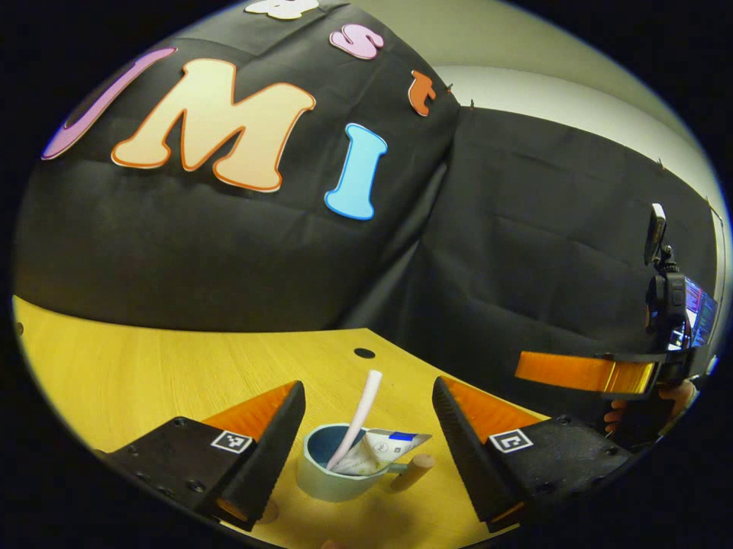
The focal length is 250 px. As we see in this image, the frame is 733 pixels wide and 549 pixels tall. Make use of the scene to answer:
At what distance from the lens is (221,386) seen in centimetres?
27.1

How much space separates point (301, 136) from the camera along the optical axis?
436 mm

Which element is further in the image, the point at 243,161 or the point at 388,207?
the point at 388,207

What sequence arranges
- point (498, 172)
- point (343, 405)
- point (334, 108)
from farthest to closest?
point (498, 172) → point (334, 108) → point (343, 405)

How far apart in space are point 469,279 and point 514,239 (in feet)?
0.723

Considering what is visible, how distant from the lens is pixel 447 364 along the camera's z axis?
0.760 m

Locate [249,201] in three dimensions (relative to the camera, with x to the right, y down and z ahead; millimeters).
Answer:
(-224, -160, 412)

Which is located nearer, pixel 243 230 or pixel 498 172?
pixel 243 230

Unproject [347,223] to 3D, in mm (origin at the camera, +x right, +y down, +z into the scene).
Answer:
(-48, -142, 589)

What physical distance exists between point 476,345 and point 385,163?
697 millimetres

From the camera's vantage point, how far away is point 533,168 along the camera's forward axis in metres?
0.663

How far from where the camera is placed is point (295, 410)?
0.367 feet

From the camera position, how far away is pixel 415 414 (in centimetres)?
33.1

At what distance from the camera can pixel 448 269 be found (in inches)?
31.41

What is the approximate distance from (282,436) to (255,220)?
44.0cm

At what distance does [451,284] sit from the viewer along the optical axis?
2.572ft

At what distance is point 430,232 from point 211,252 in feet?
2.383
